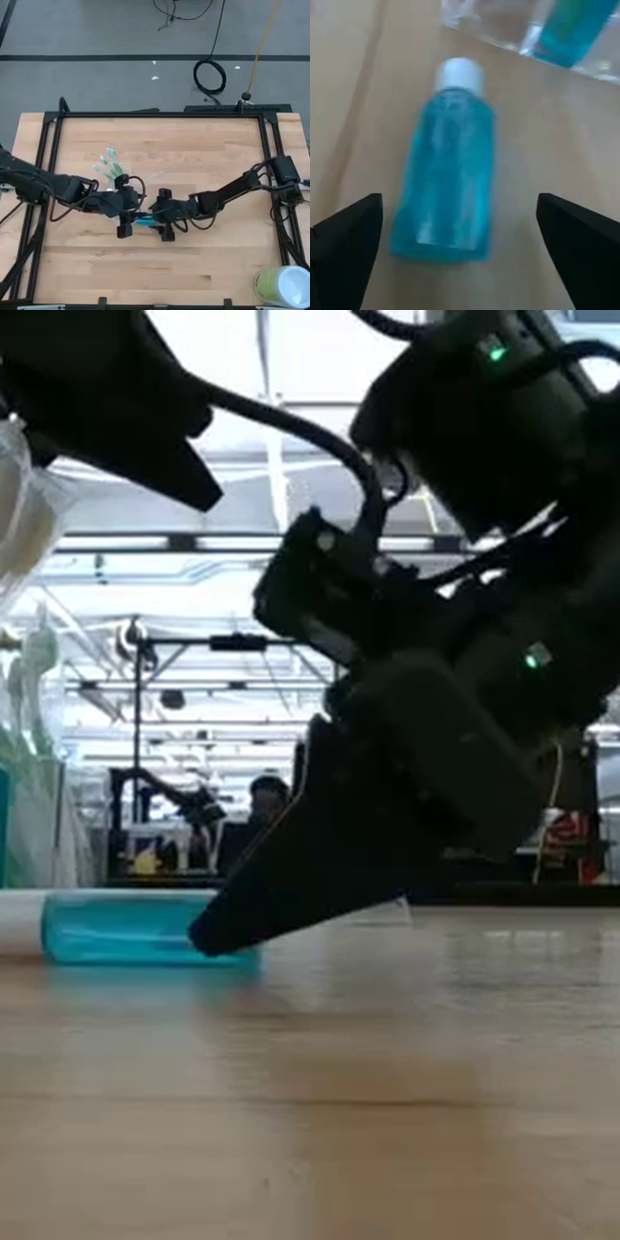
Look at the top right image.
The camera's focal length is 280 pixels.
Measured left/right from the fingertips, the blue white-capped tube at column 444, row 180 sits 0.6 centimetres left.
